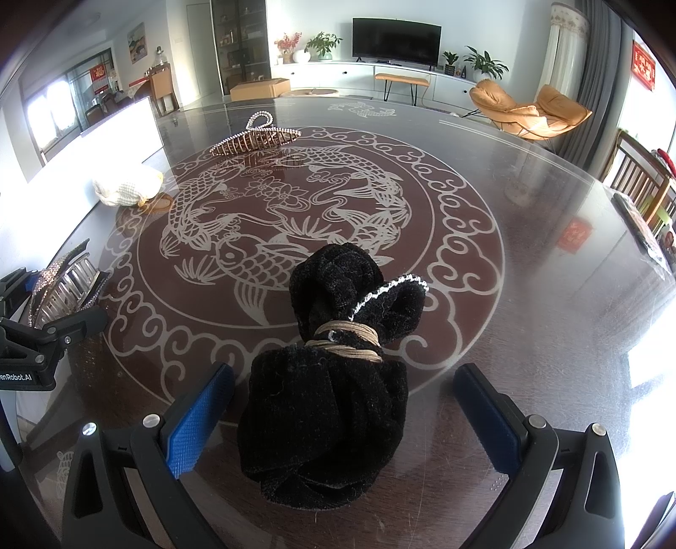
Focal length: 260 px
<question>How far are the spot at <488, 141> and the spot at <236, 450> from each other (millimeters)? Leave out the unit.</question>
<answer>447</answer>
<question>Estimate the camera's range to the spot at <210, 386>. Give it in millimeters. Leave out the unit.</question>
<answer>88</answer>
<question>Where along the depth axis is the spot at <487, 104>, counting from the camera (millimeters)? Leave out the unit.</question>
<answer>1199</answer>
